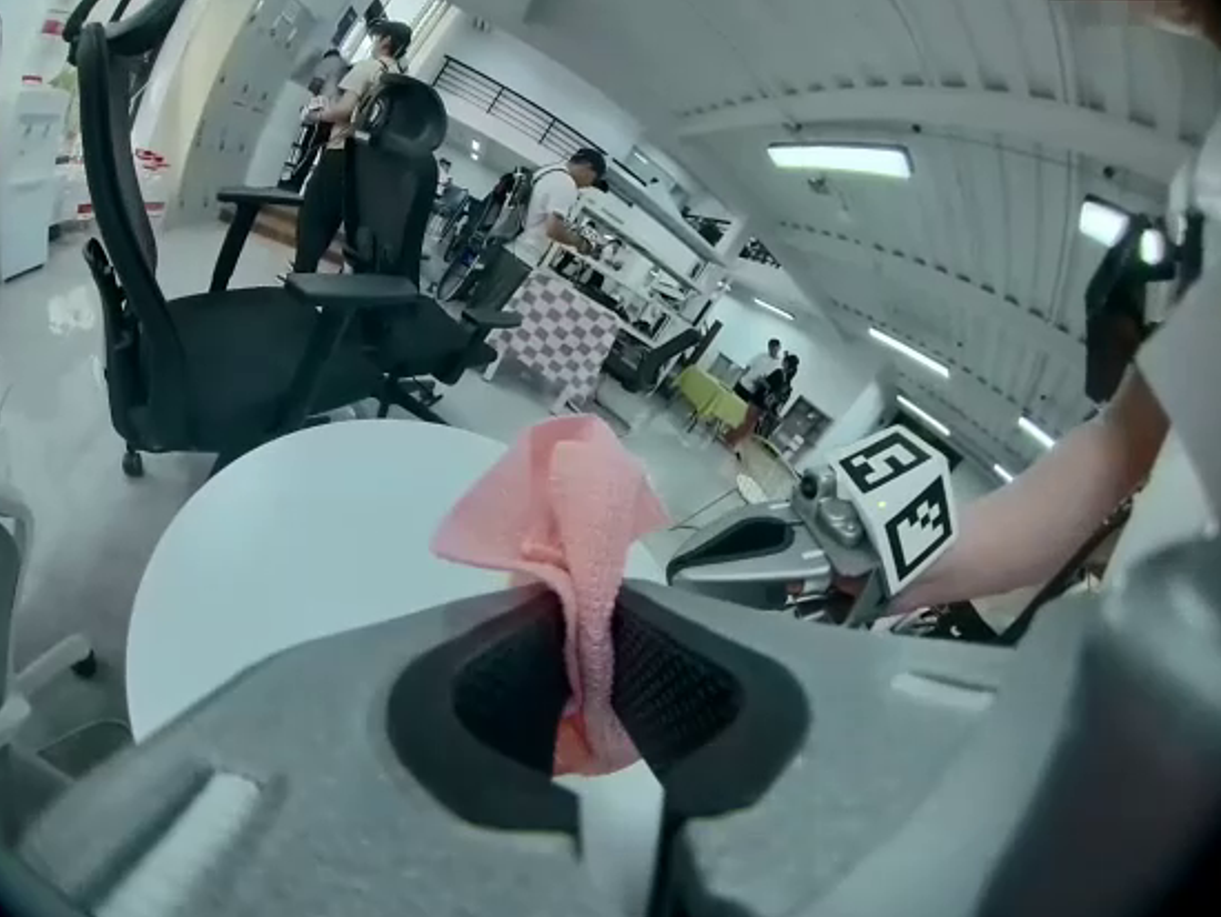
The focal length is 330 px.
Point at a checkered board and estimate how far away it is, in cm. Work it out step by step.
Position in the image: (567, 334)
Endpoints: (511, 304), (600, 365)
Size in the image = √((600 − 511)² + (365 − 304)²) = 108 px
Actual size ≈ 62.8 cm
Distance = focal length × actual size / size in the image = 330 × 62.8 / 108 = 191.9 cm
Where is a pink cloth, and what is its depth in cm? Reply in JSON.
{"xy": [571, 527], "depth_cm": 9.4}
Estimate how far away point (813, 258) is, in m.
3.50
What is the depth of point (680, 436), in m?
3.40
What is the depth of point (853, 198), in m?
2.06
